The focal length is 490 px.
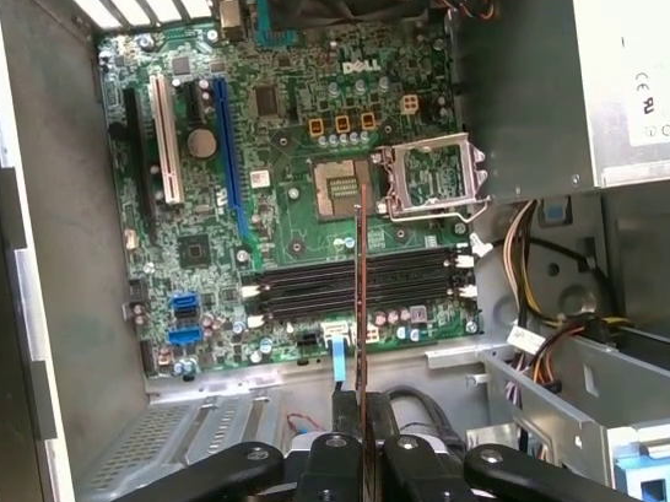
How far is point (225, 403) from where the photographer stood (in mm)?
334

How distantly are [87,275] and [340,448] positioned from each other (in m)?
0.23

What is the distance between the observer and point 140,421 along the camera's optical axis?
0.32 meters

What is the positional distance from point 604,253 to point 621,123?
0.19m

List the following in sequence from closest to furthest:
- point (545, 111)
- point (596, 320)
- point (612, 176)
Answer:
point (612, 176) < point (545, 111) < point (596, 320)

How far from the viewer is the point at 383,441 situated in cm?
12.5

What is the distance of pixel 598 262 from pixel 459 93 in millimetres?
165

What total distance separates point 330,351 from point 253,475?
0.24m

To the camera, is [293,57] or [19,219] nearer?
[19,219]

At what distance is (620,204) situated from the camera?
352 millimetres

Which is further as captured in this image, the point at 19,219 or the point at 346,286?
the point at 346,286

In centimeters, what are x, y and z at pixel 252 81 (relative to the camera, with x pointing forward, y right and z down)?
(34.1, -5.8, -11.9)

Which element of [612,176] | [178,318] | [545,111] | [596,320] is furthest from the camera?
[178,318]

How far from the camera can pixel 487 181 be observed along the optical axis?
1.074 ft

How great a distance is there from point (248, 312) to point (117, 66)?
0.19m

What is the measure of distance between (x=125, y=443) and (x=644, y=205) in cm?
36.6

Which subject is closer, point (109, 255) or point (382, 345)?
point (109, 255)

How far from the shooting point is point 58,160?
10.61 inches

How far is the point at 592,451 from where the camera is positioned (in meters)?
0.23

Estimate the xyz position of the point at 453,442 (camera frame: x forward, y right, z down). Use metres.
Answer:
(0.341, 0.084, 0.135)

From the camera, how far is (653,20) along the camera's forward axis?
8.28 inches

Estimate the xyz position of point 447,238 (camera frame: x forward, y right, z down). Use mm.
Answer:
(352, 81, -9)

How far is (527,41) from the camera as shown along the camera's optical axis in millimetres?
252
